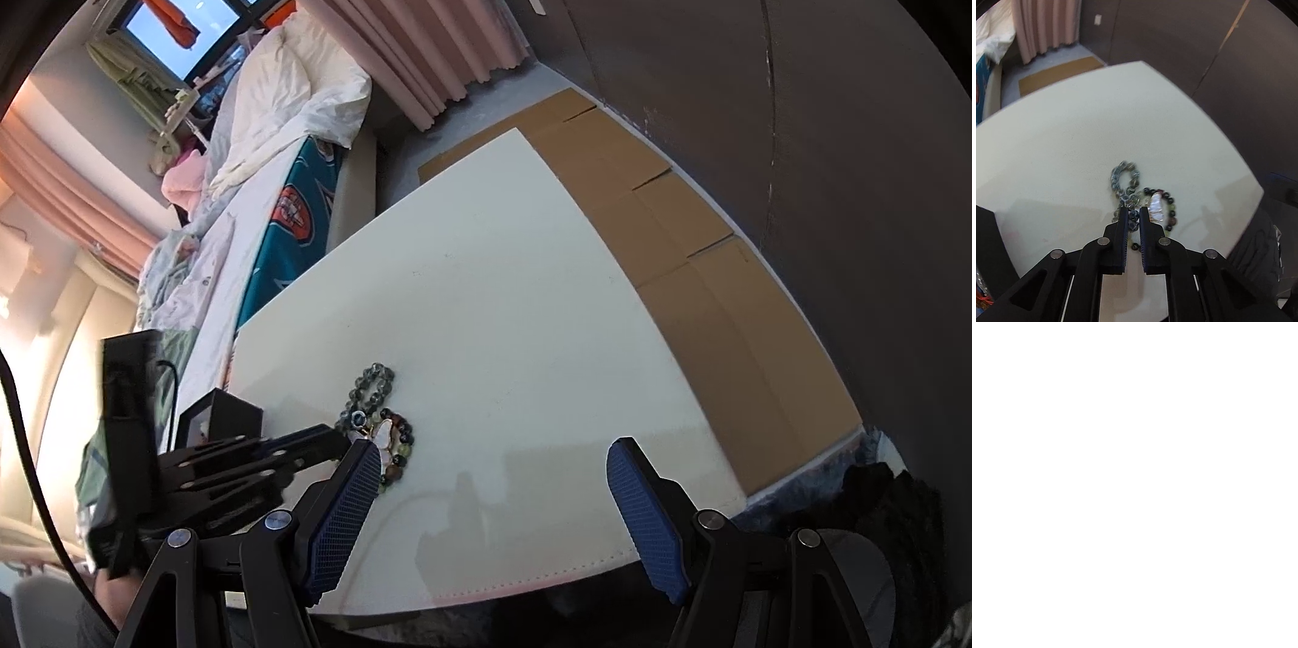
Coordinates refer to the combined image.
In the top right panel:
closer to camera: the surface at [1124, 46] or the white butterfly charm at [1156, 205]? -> the white butterfly charm at [1156, 205]
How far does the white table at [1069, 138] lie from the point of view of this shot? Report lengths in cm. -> ~17.0 cm
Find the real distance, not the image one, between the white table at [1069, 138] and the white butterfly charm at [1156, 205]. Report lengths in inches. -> ~5.0 in
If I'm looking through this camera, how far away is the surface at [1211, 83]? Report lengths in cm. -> ~51.2 cm
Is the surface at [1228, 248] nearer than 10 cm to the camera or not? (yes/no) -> no
